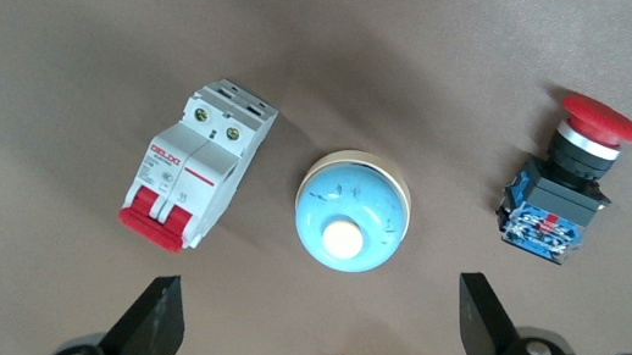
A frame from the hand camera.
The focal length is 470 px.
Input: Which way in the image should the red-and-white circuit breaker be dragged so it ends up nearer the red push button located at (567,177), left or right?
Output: right
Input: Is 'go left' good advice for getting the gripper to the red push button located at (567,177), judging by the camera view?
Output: no
